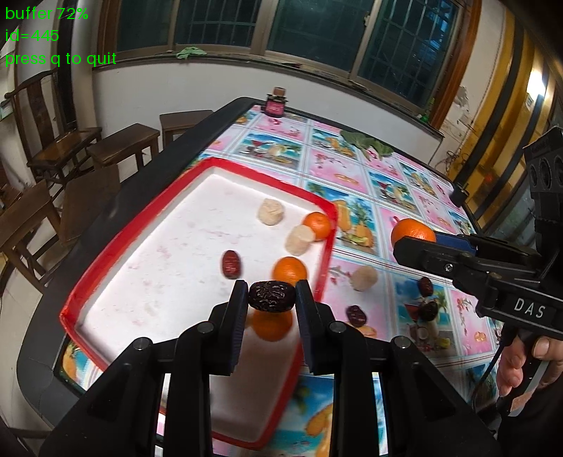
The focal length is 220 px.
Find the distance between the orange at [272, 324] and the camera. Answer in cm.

16.4

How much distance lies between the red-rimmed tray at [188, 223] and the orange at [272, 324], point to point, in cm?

15.9

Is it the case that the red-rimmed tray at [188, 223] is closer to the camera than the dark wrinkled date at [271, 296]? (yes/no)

no

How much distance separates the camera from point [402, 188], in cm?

46.0

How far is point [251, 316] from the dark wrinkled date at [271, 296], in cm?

7.9

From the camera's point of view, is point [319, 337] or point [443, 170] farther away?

point [443, 170]

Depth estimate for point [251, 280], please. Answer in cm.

21.8

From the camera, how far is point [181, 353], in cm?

6.2

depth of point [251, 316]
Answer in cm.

17.9

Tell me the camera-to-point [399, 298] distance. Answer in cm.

24.2

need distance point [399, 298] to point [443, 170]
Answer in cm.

165.0

